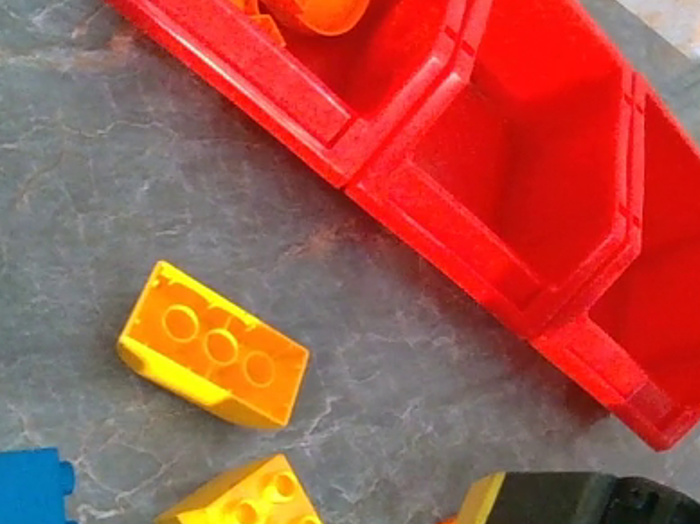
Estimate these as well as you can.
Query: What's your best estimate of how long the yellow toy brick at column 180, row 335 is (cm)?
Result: Maybe 6 cm.
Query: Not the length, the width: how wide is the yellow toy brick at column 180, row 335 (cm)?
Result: Approximately 4 cm.
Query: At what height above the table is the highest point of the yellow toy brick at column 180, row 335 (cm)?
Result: Its top is 2 cm up.
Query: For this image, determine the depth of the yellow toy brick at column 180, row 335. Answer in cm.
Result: Somewhere near 23 cm.
